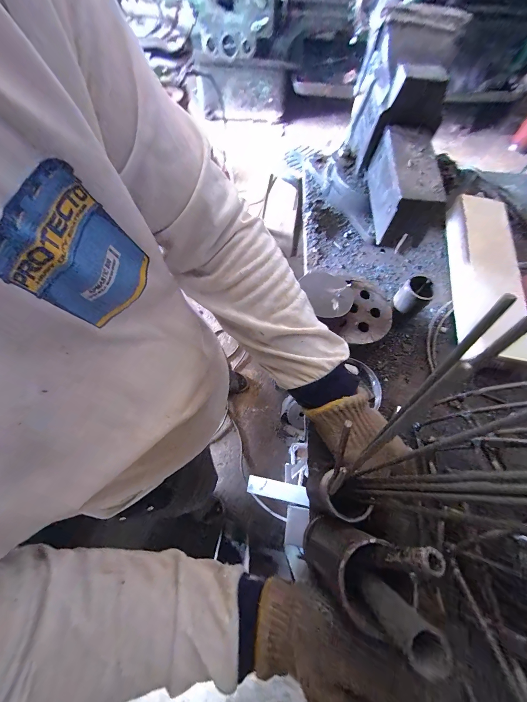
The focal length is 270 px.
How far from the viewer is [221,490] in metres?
1.112

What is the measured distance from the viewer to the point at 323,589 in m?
0.231

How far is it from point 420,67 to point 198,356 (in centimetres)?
47.3

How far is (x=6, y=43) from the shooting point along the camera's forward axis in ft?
0.364

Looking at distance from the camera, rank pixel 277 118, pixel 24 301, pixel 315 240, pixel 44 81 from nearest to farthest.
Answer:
pixel 44 81, pixel 24 301, pixel 315 240, pixel 277 118

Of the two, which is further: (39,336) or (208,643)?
(208,643)

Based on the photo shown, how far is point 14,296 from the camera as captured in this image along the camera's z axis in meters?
0.145

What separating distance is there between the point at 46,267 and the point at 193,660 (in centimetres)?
30.0

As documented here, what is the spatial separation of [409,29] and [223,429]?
1.199 metres

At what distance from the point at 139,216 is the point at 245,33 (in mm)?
2386

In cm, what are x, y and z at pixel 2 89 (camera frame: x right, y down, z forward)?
(-10.9, -11.0, 11.4)

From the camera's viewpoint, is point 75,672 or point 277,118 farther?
point 277,118

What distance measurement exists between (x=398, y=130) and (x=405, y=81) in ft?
0.170

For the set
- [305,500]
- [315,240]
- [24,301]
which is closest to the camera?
[24,301]

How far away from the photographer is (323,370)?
0.823 feet

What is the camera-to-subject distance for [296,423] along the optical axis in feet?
3.815

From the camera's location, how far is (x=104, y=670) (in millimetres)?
197

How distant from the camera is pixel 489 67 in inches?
61.19

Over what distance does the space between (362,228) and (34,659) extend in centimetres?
61.9

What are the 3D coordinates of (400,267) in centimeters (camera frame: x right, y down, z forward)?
(23.7, -14.4, 46.9)

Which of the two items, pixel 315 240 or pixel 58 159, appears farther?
pixel 315 240

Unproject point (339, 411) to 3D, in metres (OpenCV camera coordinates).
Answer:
(0.069, 0.055, 0.248)

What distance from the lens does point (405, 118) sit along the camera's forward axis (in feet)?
1.238
